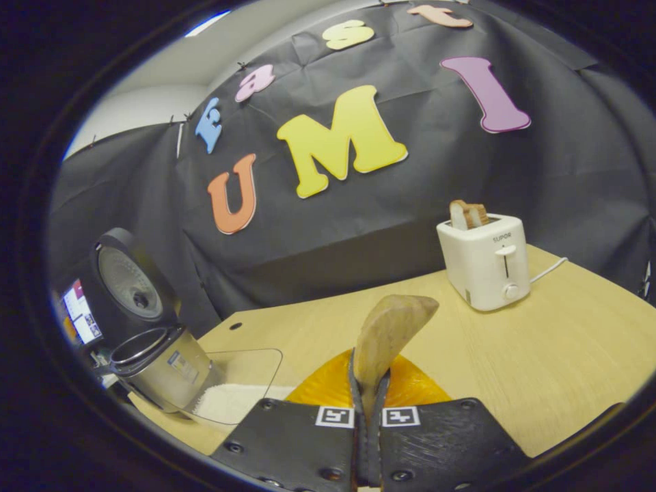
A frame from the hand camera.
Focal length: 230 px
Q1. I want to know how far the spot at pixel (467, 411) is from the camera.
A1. 48 mm.

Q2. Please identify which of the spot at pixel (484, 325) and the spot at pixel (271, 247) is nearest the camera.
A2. The spot at pixel (484, 325).

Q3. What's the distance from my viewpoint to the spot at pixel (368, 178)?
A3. 572 mm.

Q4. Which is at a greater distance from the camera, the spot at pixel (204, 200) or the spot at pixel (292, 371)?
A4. The spot at pixel (204, 200).

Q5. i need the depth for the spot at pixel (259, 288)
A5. 876 mm.

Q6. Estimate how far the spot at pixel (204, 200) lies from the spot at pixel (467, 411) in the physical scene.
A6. 1161 mm.

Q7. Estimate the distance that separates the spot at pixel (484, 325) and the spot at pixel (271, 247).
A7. 691 mm.

